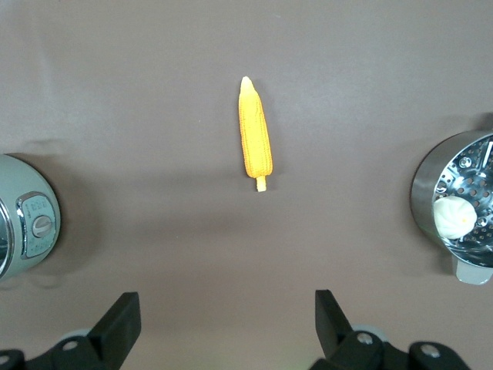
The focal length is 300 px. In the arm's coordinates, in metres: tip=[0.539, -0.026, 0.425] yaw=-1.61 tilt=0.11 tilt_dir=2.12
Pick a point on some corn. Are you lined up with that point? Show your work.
Corn: at (256, 144)
Going straight down, the gripper lands at: (259, 181)
Gap right in the picture: about -0.005 m
Gap up in the picture: about 0.068 m
Picture right, in the arm's axes = (cos(yaw), sin(yaw)) = (cos(-1.61), sin(-1.61)) = (-0.039, -0.999)
Picture up, in the arm's axes = (-sin(yaw), cos(yaw)) = (0.999, -0.039)
Move = gap right * picture right + gap up * picture up = -0.005 * (-0.039, -0.999) + 0.068 * (0.999, -0.039) = (0.068, 0.002) m
Target = tip + move = (0.539, -0.026) + (0.068, 0.002) = (0.607, -0.024) m
Length of the move = sqrt(0.068^2 + 0.002^2) = 0.068 m
Lined up (within 0.02 m)? 0.068 >= 0.02, so no
